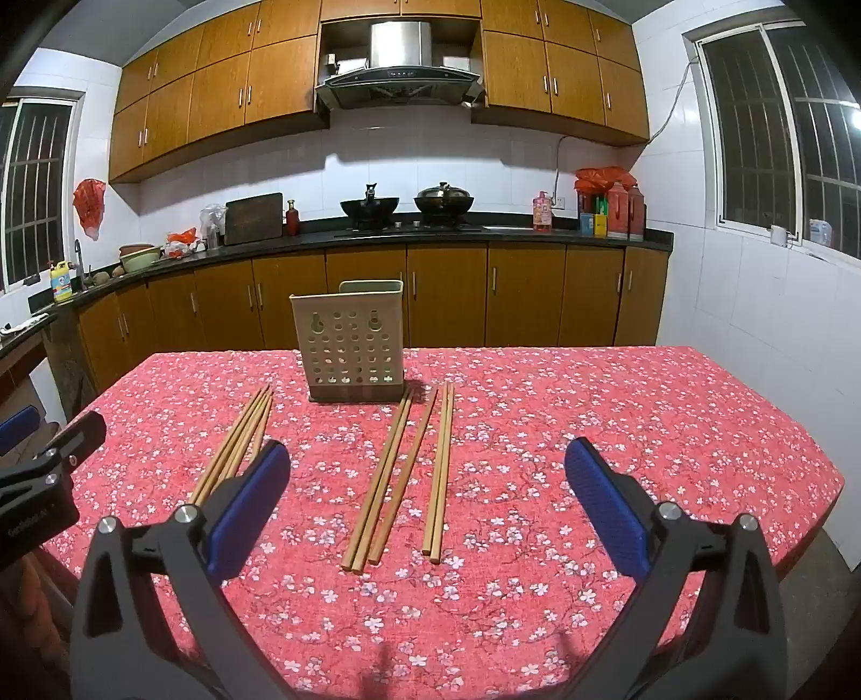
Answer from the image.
Give your best guess for how wide the pale perforated utensil holder is. Use inches. 5.0 inches
Which lies at the greater depth: the wooden chopstick at pixel (381,538) or the pale perforated utensil holder? The pale perforated utensil holder
